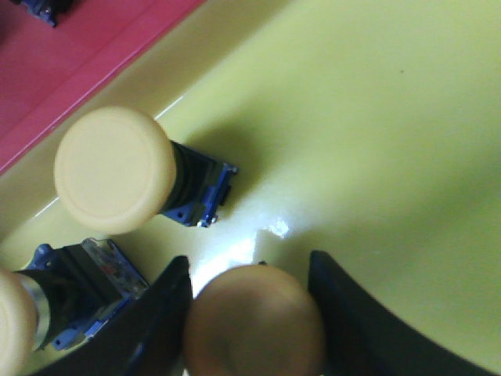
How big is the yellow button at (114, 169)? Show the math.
True size ≈ 3.6 cm
Endpoints: (94, 228), (135, 111)
Size in the image = sqrt((135 - 94)^2 + (228 - 111)^2) = 124 px
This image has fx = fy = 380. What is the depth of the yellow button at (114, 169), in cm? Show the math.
Depth = focal length * true size / size in the image = 380 * 3.6 / 124 = 11.0 cm
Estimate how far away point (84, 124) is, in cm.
11.6
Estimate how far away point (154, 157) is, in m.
0.11
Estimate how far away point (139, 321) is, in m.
0.08
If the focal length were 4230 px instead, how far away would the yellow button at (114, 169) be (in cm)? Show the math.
Depth = focal length * true size / size in the image = 4230 * 3.6 / 124 = 122.8 cm
